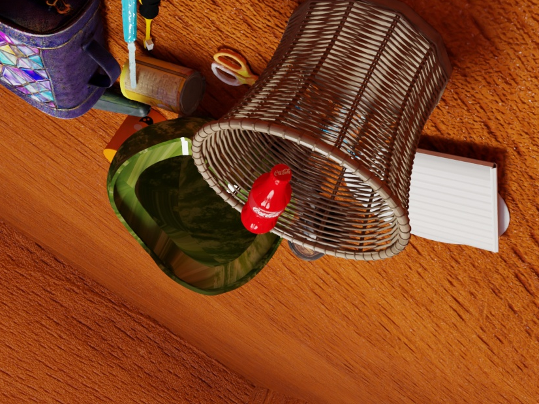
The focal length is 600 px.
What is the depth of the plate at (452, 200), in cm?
86.0
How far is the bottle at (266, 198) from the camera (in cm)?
54.3
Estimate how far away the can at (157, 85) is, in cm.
84.9
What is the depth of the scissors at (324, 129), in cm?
80.0
